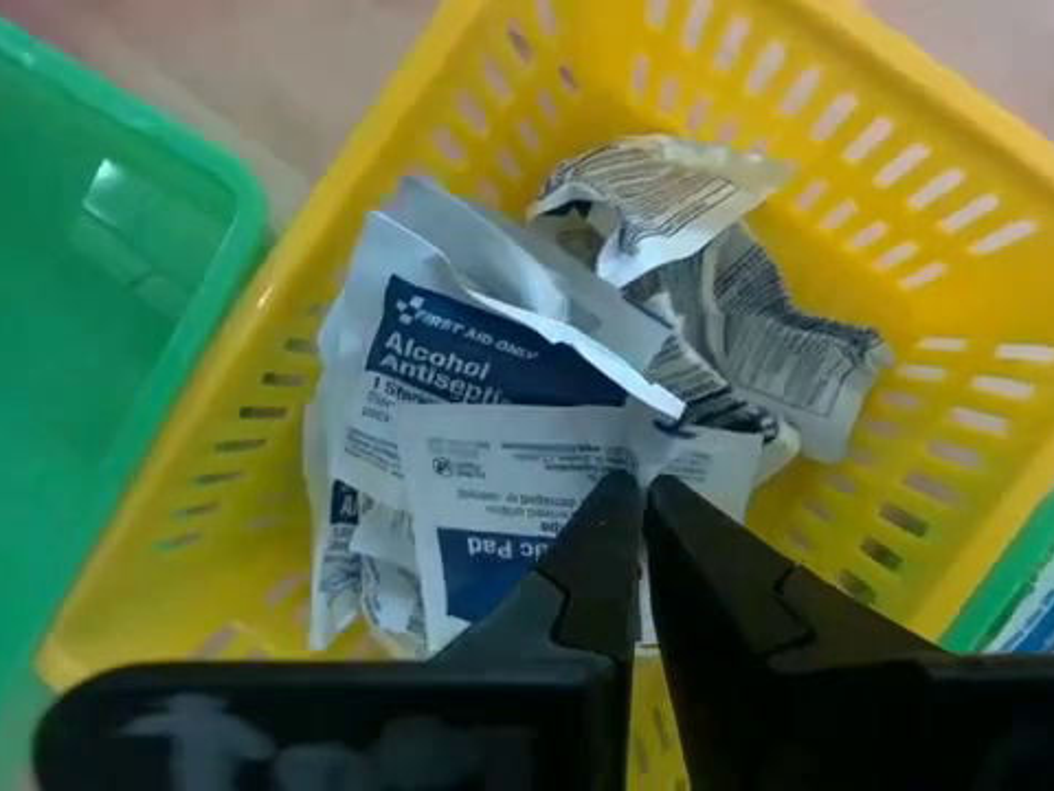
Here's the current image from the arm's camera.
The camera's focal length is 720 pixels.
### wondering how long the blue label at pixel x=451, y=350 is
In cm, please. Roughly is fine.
4

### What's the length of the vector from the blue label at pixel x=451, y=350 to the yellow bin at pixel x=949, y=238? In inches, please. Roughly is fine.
4

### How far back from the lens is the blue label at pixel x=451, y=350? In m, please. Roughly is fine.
0.12

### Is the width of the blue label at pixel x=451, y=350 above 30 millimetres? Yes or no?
no

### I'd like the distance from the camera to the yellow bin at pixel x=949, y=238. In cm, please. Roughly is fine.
13

